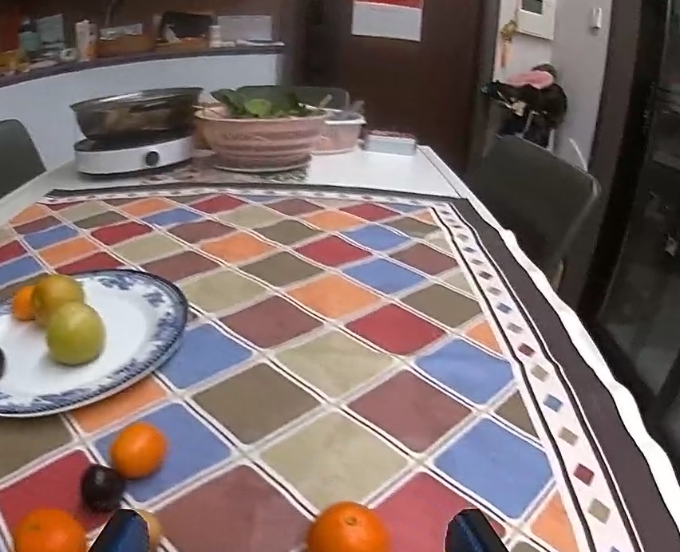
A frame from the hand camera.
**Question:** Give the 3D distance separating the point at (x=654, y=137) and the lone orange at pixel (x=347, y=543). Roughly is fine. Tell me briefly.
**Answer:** Just about 1915 mm.

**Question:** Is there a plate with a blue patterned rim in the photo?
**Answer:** Yes, there is.

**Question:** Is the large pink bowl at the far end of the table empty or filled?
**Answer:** It is filled with leafy greens.

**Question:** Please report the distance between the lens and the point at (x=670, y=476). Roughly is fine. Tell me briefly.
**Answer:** Around 284 mm.

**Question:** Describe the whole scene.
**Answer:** A long table indoors is covered with a colourful diamond-patterned cloth, with fruit lying on it and on a plate. At the far end are a pan on a white appliance, a bowl of leafy greens and some containers. Dark chairs stand by the table, with a cluttered counter and a dark door behind.

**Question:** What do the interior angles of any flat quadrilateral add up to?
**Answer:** They add up to 360 degrees.

